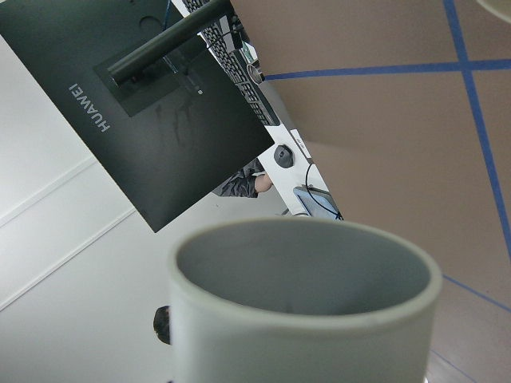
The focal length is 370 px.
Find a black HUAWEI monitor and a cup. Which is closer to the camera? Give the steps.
Black HUAWEI monitor: pixel (171, 131), depth ≈ 73.9 cm
Cup: pixel (295, 299), depth ≈ 15.2 cm
Compare the depths: 15.2 < 73.9
Answer: cup
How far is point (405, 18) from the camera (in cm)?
36.7
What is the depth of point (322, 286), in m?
0.148
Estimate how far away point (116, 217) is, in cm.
252.1
